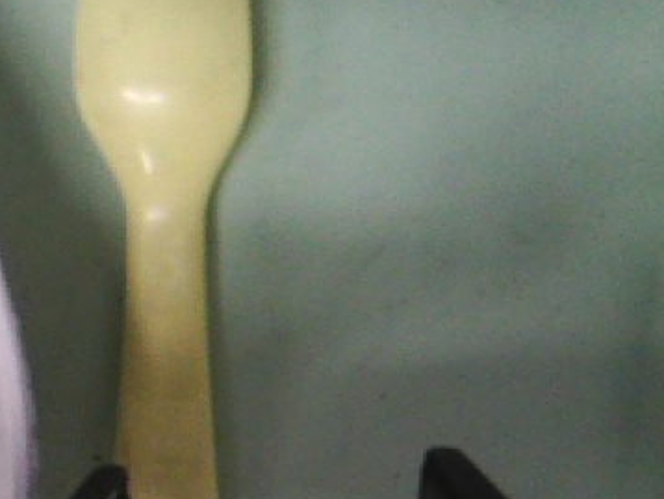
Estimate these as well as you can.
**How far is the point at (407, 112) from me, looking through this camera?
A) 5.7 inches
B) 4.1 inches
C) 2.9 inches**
A

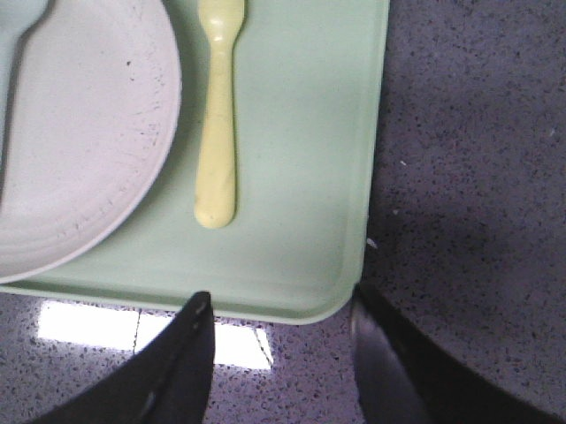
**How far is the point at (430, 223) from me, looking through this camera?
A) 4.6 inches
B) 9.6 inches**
B

